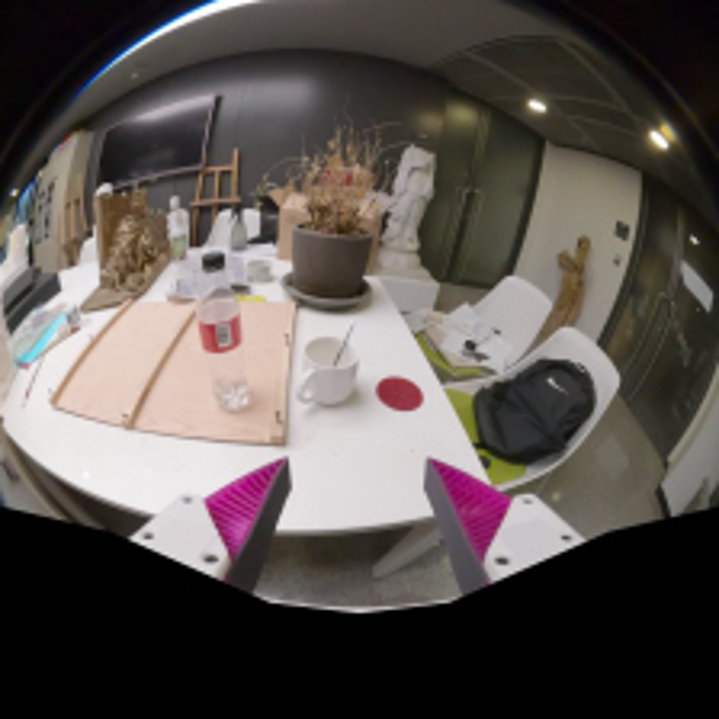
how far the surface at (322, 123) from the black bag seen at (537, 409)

Approximately 110.6 in.

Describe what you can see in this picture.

A white table in a room holds a bottle, a mug, a wooden board, a red disc and a potted dried plant, with white chairs beside it and a screen on the dark wall behind.

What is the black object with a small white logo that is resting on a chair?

It is a black backpack.

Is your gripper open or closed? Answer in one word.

Open

